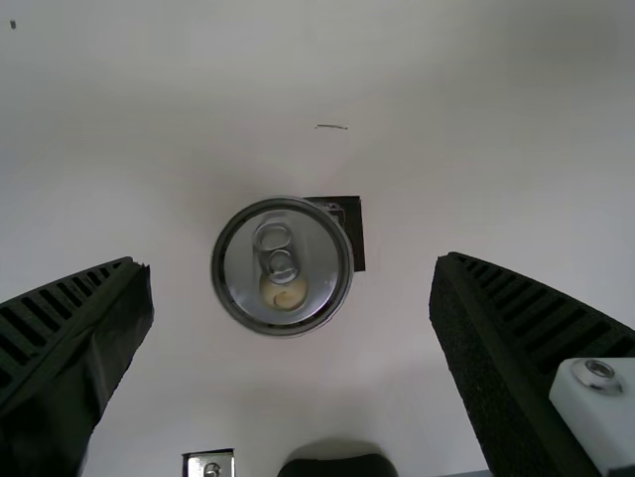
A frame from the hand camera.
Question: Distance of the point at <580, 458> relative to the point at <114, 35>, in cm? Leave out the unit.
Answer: 36.5

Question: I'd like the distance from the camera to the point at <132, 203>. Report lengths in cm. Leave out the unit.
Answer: 29.3

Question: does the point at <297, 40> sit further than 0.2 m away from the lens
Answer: yep

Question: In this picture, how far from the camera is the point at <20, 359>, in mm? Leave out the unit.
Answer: 74

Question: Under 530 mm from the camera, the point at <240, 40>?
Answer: yep

